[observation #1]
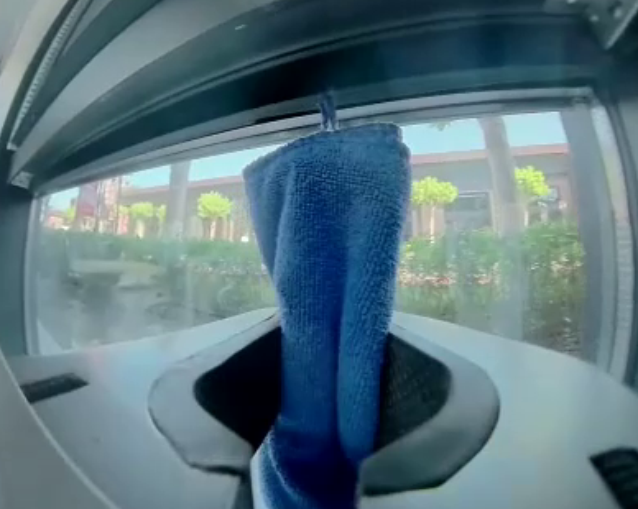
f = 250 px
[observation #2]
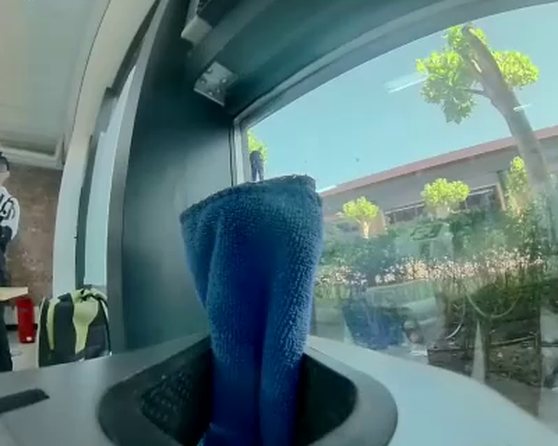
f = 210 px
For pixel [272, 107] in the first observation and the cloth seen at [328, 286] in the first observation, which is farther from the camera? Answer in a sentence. That would be pixel [272, 107] in the first observation.
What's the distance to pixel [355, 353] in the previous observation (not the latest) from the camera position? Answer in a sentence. It's about 78 mm away.
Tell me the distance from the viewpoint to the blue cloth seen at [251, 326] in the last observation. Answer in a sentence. It's about 73 mm away.
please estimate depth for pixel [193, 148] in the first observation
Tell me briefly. Roughly 185 mm.
